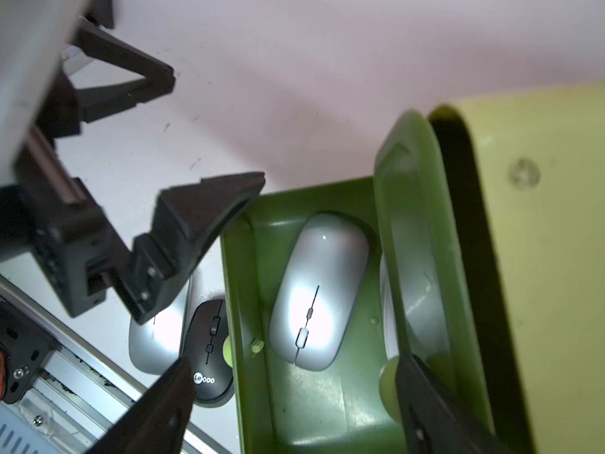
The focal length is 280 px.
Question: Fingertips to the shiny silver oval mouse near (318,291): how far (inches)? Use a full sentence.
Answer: From the end effector fingertips to the shiny silver oval mouse near (318,291) it is 4.8 inches.

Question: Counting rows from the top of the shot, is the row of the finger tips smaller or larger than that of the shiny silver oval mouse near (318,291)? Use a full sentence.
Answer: The row number is larger for the finger tips.

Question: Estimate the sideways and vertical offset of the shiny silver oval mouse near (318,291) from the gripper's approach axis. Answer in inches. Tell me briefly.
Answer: The gripper should go 0.5 inches right and 2.4 inches down.

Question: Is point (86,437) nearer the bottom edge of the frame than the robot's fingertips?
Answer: Yes.

